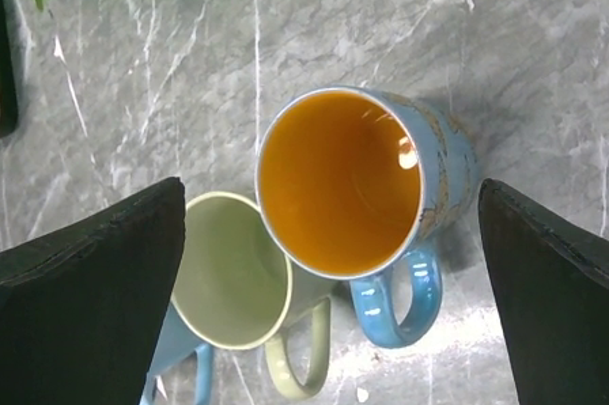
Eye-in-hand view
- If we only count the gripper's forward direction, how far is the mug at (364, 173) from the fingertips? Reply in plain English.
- Along where the gripper points, the separation between its tips and the mug at (364, 173) is 115 mm.
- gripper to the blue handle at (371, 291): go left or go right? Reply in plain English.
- In this image, the blue handle at (371, 291) sits on the gripper's right.
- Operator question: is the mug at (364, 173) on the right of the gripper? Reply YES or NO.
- YES.
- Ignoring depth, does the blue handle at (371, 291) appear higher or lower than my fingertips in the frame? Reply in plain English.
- The blue handle at (371, 291) is lower in the frame.
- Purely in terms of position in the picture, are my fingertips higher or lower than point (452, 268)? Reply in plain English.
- In the picture, the fingertips appear higher than point (452, 268).
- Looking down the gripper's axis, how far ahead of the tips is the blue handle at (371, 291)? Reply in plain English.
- The blue handle at (371, 291) lies ahead of the gripper tips, along the gripper axis, by 16 mm.
